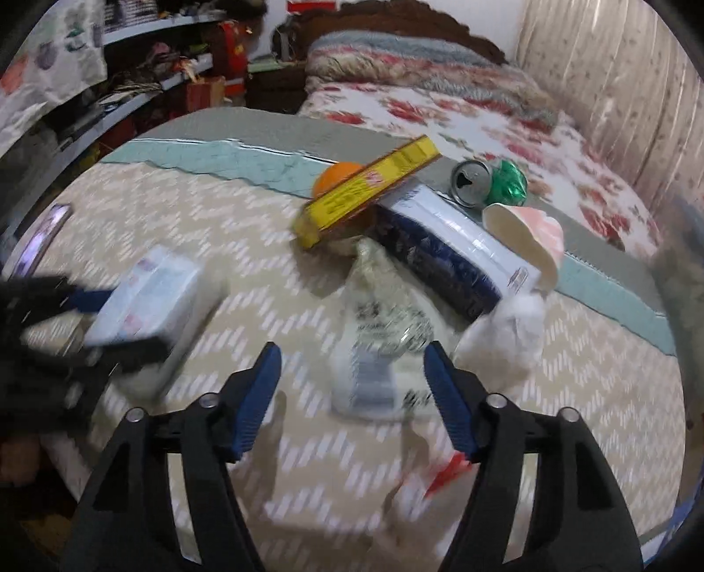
further back: point [259, 224] or the dark blue-and-white carton at pixel [445, 251]: point [259, 224]
straight-line distance the dark blue-and-white carton at pixel [445, 251] to the crinkled printed pouch at pixel [379, 326] (meters): 0.063
straight-line distance point [259, 224] to point [146, 146] (meters): 0.342
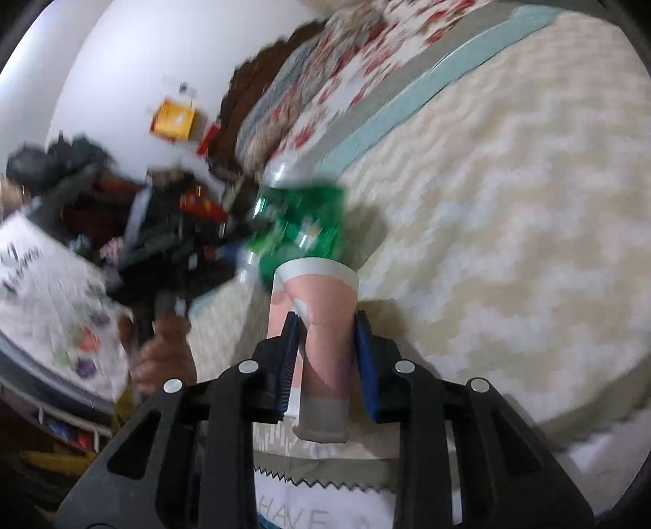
further back: the bed at pixel [529, 204] or point [154, 178]: point [154, 178]
straight-line distance point [439, 88] to the bed at pixel [529, 204] (meters): 0.185
straight-line distance point [463, 225] to point [417, 156] (meters): 0.085
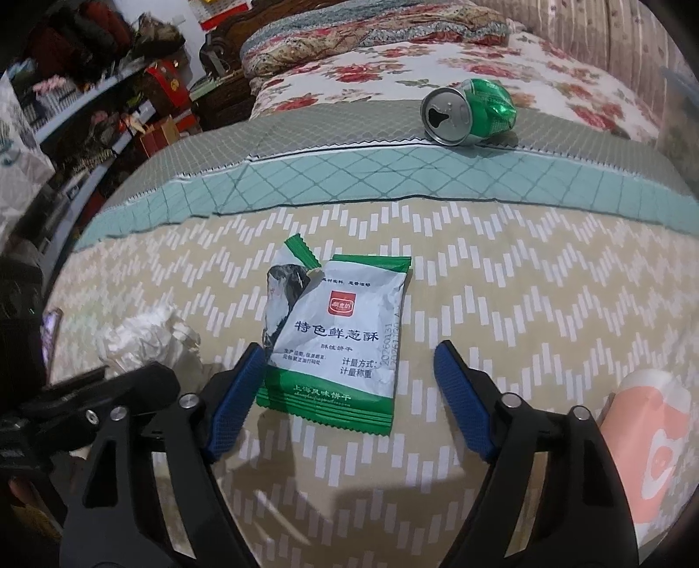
further back: the crushed green can at pixel [468, 114] or the torn green-and-white snack wrapper at pixel [336, 337]: crushed green can
straight-line distance the crushed green can at pixel [468, 114] to the torn green-and-white snack wrapper at pixel [336, 337] (meters): 0.205
straight-line distance point [319, 300] to point [531, 341] (meters): 0.114
